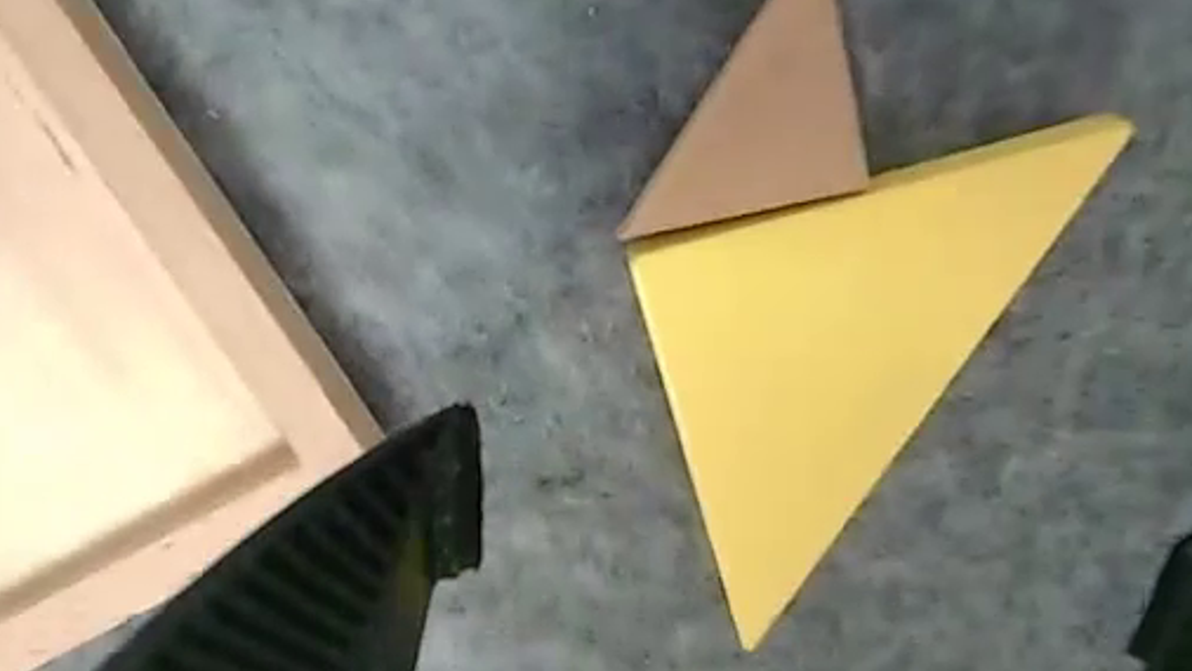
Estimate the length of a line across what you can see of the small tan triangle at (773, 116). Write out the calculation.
Real span ≈ 2.5 cm
Edge pixels: (715, 79), (870, 178)
Span in pixels = sqrt((870 - 715)^2 + (178 - 79)^2) = 184 px
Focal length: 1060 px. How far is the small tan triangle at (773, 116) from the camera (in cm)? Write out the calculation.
Depth = focal length * real span / span in pixels = 1060 * 2.5 / 184 = 14.4 cm
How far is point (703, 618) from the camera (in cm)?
17.6
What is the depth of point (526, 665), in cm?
18.1
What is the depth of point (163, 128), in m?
0.152
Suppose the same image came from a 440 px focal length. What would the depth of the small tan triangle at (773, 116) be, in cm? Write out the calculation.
Depth = focal length * real span / span in pixels = 440 * 2.5 / 184 = 6.0 cm
